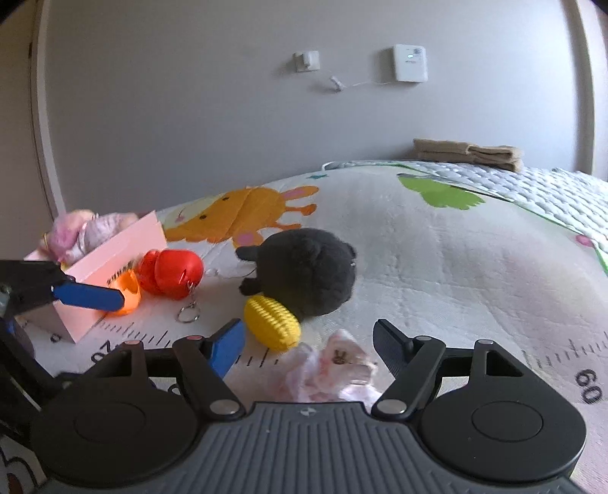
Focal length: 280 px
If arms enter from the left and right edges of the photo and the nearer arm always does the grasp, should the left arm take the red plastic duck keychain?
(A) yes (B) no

A

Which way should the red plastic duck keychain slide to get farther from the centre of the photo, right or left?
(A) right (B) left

B

